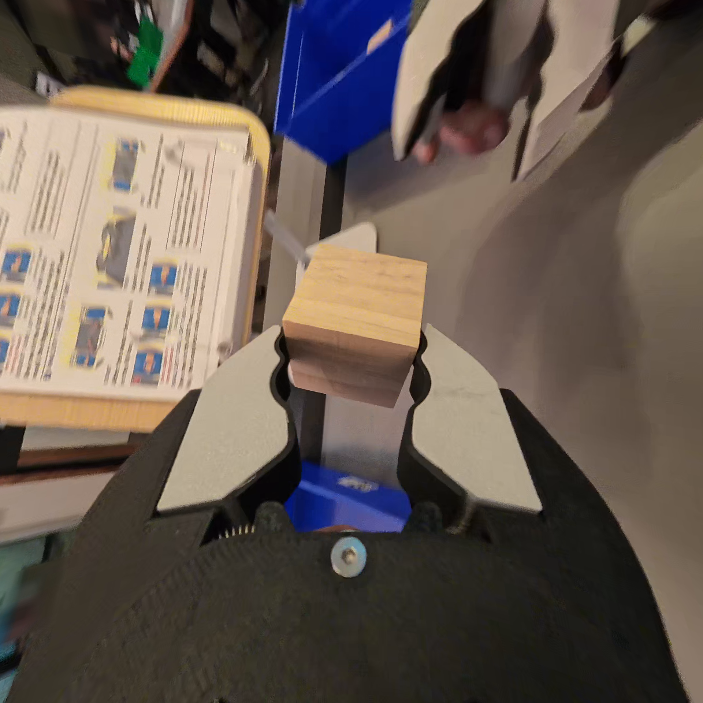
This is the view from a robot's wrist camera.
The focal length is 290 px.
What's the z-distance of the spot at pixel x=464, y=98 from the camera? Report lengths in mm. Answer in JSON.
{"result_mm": 182}
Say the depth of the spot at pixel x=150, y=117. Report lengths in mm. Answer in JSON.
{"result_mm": 311}
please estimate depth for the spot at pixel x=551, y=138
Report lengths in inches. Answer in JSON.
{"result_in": 5.2}
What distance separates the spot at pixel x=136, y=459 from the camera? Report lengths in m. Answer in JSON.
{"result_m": 0.068}
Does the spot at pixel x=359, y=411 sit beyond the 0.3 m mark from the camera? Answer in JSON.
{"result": true}
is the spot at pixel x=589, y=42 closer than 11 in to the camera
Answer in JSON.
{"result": true}
